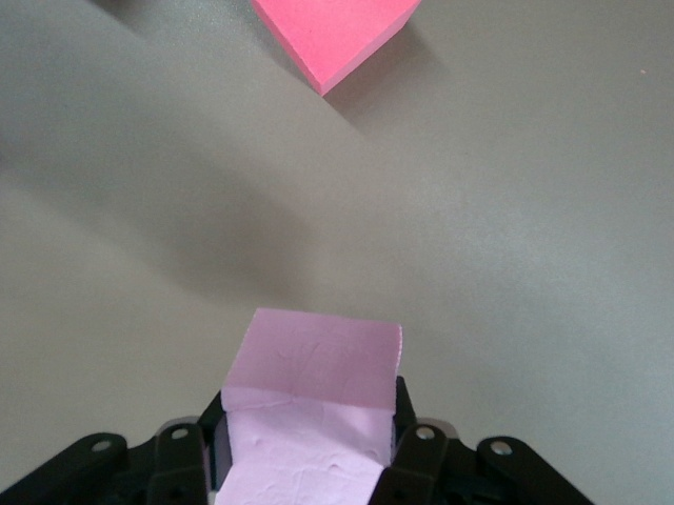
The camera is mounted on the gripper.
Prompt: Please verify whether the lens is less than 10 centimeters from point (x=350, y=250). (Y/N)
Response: N

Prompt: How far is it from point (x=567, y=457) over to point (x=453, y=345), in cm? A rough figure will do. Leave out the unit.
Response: 15

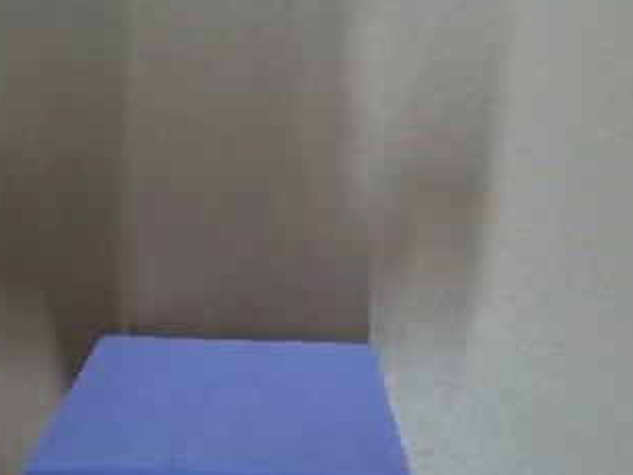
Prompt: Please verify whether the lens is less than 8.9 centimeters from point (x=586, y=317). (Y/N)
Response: N

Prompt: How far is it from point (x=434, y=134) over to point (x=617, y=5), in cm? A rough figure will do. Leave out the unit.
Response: 4

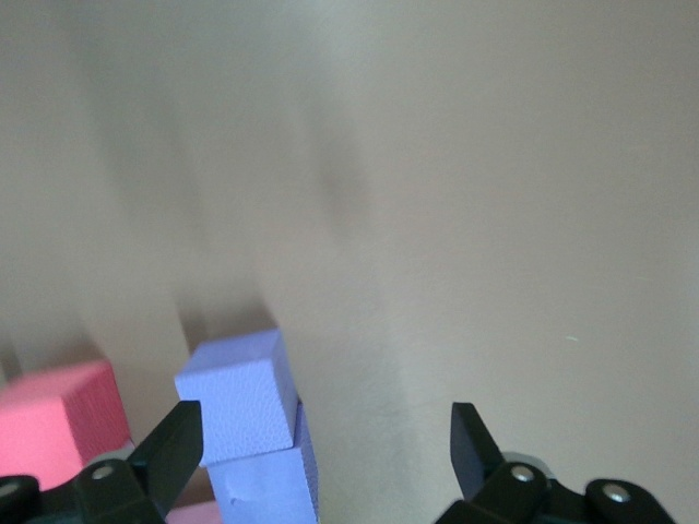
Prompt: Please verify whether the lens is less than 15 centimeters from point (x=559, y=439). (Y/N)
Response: N

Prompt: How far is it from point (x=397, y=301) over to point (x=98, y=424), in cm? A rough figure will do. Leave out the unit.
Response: 22

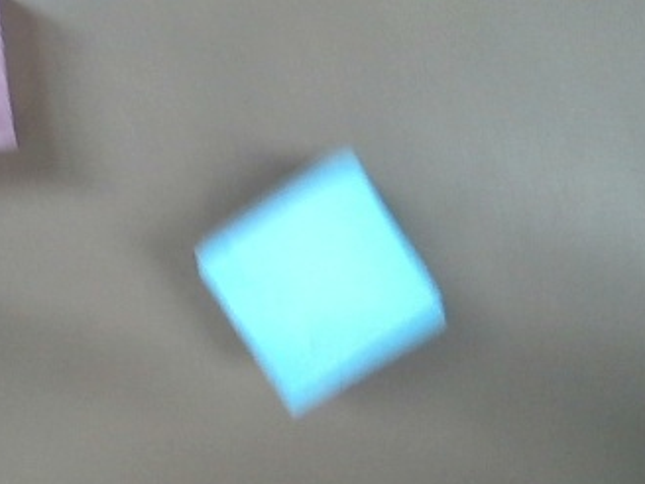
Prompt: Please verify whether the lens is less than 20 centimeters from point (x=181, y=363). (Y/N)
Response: N

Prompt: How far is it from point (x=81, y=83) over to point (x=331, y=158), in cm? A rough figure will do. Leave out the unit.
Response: 10

